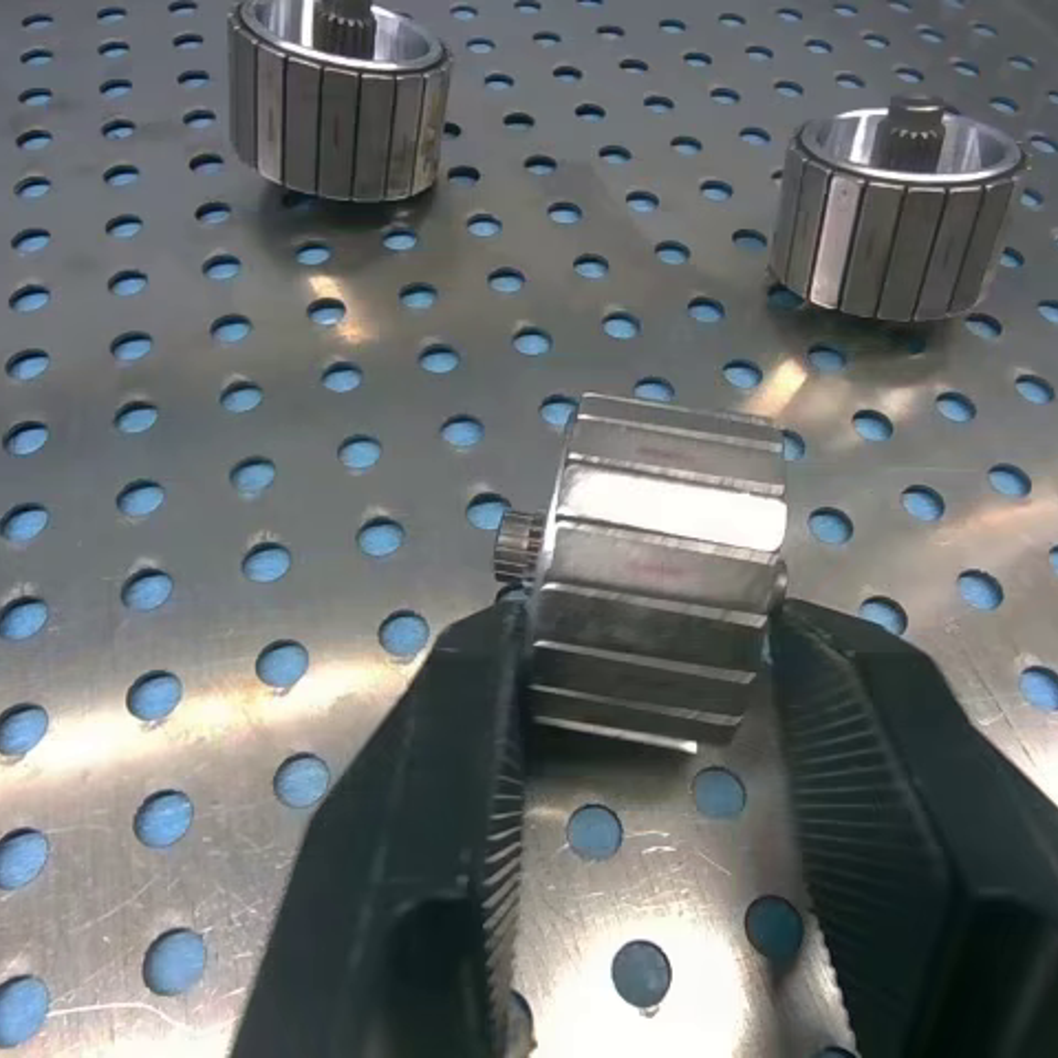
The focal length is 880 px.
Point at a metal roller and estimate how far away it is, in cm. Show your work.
Pixel: (900, 188)
Endpoints: (783, 177), (1000, 235)
Span in pixels = sqrt((1000 - 783)**2 + (235 - 177)**2) = 225 px
Physical span ~ 4.0 cm
Distance = focal length * physical span / span in pixels = 880 * 4.0 / 225 = 15.6 cm
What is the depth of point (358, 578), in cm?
12.6
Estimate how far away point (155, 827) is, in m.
0.105
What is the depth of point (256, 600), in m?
0.123
